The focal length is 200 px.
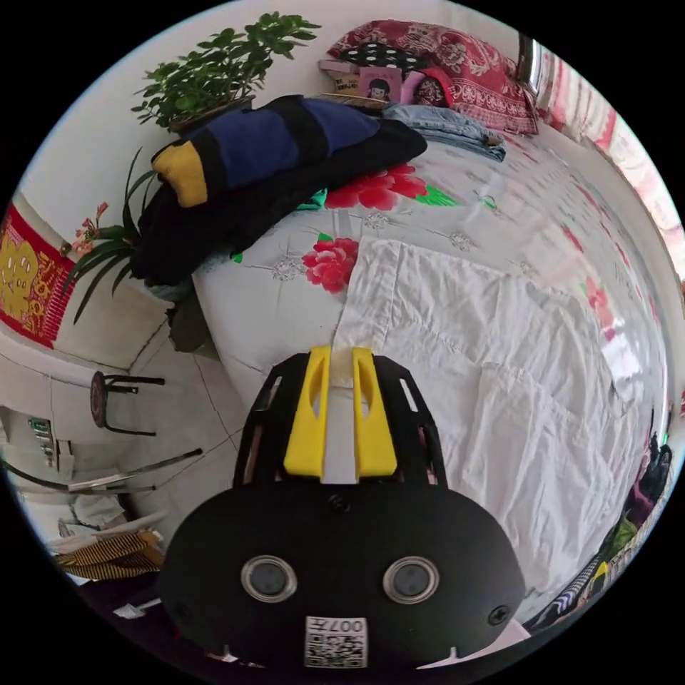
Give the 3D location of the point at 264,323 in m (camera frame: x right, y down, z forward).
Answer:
(-0.101, -0.032, 0.243)

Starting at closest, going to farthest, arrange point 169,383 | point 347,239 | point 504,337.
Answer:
point 504,337 < point 347,239 < point 169,383

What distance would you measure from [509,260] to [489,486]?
344 mm

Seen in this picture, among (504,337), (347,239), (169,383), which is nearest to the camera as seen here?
(504,337)

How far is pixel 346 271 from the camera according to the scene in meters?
0.257

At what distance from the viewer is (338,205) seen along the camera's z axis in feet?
0.969

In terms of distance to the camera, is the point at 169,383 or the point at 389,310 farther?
the point at 169,383

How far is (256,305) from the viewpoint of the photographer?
0.251m

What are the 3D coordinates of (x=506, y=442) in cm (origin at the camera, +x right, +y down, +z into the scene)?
(19.6, 11.3, 18.0)

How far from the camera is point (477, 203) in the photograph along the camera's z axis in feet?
0.965

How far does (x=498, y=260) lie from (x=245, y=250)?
41.4 cm

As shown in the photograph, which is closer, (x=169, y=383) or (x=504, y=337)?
(x=504, y=337)

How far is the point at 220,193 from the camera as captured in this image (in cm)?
17.4

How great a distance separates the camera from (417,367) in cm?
22.0

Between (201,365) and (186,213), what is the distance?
145.6 cm

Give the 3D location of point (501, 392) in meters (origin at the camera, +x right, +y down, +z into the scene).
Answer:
(0.198, 0.055, 0.204)

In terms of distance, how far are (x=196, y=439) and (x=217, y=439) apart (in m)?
0.223

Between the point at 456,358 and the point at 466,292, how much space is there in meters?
0.099

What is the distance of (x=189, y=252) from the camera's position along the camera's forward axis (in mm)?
218

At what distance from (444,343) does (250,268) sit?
0.286m

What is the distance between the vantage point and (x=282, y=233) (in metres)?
0.283

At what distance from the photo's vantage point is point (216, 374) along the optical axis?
1.269m

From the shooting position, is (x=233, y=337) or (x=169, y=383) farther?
(x=169, y=383)
